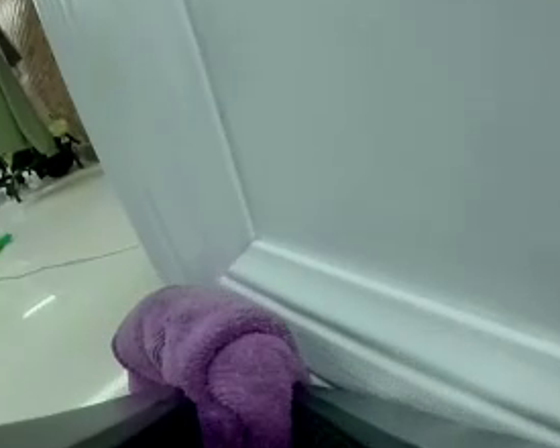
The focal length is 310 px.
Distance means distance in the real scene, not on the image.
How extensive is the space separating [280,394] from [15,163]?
2092 millimetres

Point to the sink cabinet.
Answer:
(504, 17)

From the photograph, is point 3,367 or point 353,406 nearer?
point 353,406

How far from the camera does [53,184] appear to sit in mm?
1515

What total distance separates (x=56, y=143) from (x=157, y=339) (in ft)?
6.688

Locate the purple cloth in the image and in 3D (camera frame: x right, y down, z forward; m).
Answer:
[194, 347], at (-0.028, 0.041, 0.093)

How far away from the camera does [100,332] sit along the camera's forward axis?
16.98 inches

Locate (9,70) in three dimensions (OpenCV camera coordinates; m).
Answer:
(-1.395, -0.836, 1.160)

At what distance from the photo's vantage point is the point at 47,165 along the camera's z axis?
5.133 ft

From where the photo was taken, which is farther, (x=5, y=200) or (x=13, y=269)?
(x=5, y=200)

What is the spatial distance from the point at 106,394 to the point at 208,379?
35.9 cm

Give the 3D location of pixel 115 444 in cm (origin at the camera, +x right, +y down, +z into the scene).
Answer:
(-3.5, 4.8, 5.2)

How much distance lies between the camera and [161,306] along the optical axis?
0.113 metres

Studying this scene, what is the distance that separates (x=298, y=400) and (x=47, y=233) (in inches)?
44.26

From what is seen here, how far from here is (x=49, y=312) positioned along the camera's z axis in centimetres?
50.1

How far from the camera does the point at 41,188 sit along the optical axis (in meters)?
1.523

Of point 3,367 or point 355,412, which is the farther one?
point 3,367

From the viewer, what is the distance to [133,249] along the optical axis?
2.115 ft

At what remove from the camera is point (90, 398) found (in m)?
0.327
